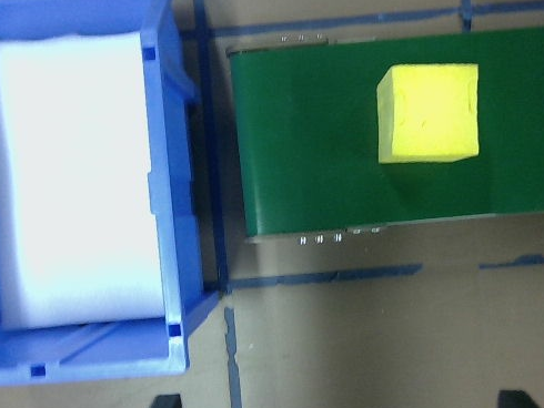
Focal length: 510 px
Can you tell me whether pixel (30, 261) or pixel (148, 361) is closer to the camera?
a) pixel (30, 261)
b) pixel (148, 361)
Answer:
b) pixel (148, 361)
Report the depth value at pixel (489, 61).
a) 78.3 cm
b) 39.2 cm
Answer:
b) 39.2 cm
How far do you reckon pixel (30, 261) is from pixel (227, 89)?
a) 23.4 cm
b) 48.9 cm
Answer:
a) 23.4 cm
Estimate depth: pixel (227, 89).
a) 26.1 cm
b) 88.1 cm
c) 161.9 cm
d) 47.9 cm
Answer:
d) 47.9 cm
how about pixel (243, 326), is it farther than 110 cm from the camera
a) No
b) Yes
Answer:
a) No
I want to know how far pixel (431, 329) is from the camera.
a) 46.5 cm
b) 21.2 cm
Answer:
a) 46.5 cm
